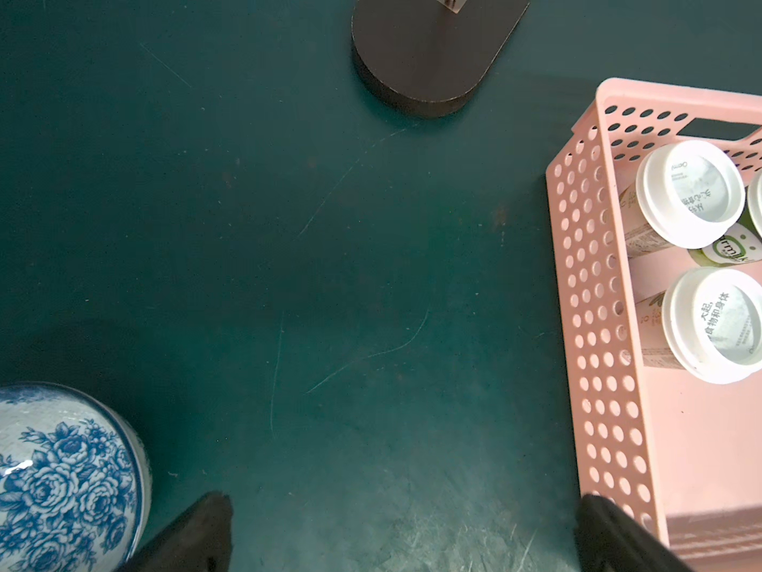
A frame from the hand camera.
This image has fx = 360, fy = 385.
whats the distance to the yogurt cup at (709, 323) from the gripper fingers
Answer in inches.
=> 9.9 inches
how much to nudge the hand left or right for the blue-and-white bowl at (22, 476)
Answer in inches.
=> left by 8.6 inches
How far does the hand have to reach forward to get level with the blue-and-white bowl? Answer in inches.
=> 3.2 inches
